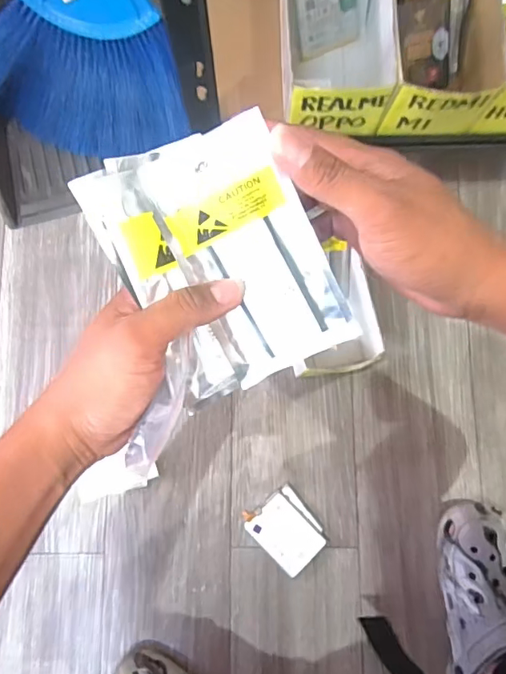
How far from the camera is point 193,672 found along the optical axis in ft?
1.881

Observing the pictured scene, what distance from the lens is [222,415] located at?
2.060 ft

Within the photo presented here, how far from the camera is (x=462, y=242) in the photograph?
0.240 m

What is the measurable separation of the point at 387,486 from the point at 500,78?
44.5 cm

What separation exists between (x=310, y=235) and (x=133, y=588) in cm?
50.6

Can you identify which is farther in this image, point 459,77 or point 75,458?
point 459,77

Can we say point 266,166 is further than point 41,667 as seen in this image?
No

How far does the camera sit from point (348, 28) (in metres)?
0.513

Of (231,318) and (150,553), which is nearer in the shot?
(231,318)

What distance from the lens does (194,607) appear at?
59.0 centimetres

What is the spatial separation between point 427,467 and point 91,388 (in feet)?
1.588

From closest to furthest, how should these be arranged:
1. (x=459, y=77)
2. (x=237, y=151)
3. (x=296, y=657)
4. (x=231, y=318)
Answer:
(x=237, y=151) → (x=231, y=318) → (x=459, y=77) → (x=296, y=657)

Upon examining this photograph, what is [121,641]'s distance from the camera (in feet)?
1.911

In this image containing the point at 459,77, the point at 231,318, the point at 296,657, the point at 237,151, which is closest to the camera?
the point at 237,151

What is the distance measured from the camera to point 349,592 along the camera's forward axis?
0.587 m

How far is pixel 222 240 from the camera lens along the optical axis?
276mm

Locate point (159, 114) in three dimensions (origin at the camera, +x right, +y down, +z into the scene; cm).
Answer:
(-11.9, -28.4, 63.4)

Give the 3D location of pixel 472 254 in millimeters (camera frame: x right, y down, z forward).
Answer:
(107, -40, 243)

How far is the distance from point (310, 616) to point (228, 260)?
1.590 feet

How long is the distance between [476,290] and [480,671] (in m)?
0.464

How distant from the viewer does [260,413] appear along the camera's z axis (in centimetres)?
62.6

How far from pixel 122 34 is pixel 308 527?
61.7 centimetres

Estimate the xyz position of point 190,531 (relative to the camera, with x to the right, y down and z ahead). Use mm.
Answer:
(-76, 236, 605)
